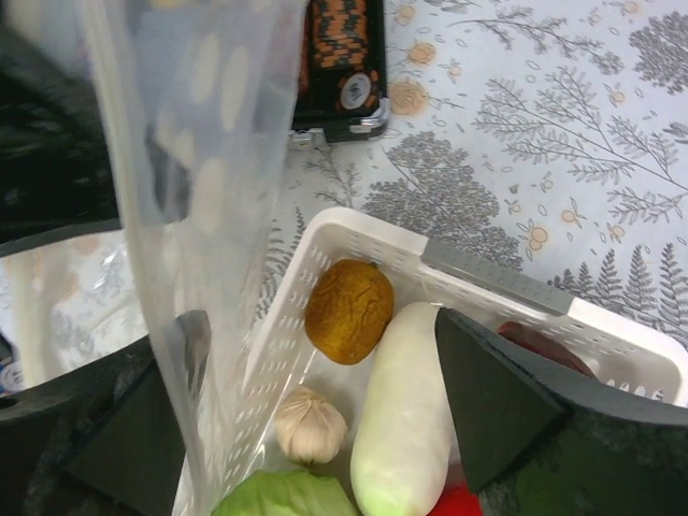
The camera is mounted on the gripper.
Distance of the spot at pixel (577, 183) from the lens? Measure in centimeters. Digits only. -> 33.6
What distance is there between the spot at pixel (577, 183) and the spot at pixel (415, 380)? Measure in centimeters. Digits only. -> 18.8
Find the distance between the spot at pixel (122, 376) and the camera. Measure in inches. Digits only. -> 3.5
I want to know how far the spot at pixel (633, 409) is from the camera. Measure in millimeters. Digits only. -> 71
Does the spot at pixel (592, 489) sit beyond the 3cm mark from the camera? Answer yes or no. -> Yes
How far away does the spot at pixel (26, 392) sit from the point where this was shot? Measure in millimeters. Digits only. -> 80
